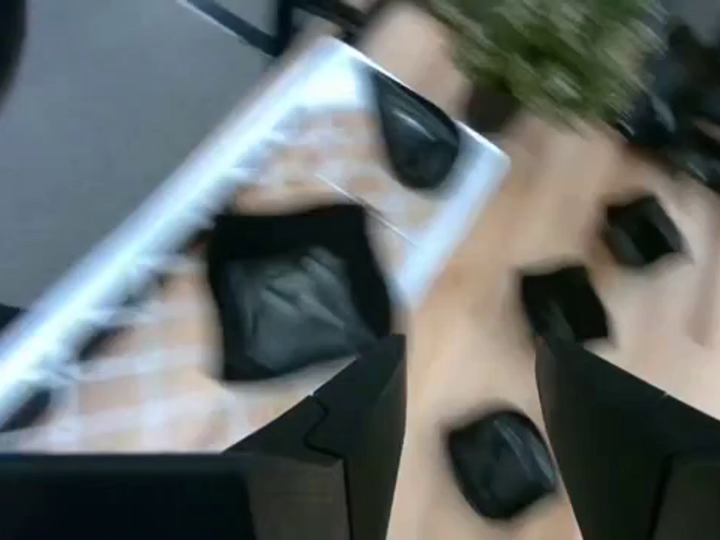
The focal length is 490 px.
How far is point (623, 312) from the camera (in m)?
0.504
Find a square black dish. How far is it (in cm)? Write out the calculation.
Location: (296, 275)
Edges: (215, 301), (385, 278)
Size in pixels = √((385 - 215)² + (301 - 278)²) = 172 px
Real size ≈ 8.4 cm
Depth = focal length · real size / size in pixels = 490 · 8.4 / 172 = 23.9 cm
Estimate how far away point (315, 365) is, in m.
0.230
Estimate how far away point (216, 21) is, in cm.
150.1
